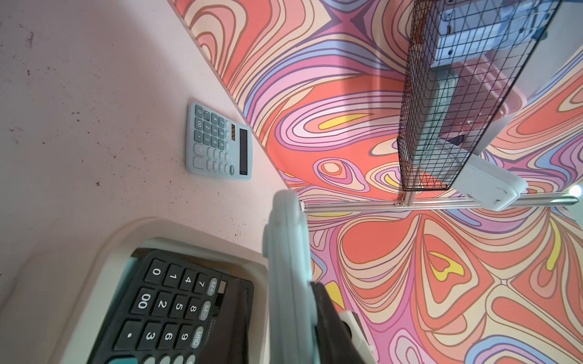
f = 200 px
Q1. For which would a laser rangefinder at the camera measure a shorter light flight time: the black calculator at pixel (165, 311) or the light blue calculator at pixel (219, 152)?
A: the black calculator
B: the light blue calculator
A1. A: the black calculator

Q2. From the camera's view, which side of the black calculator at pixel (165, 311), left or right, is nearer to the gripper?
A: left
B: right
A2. B: right

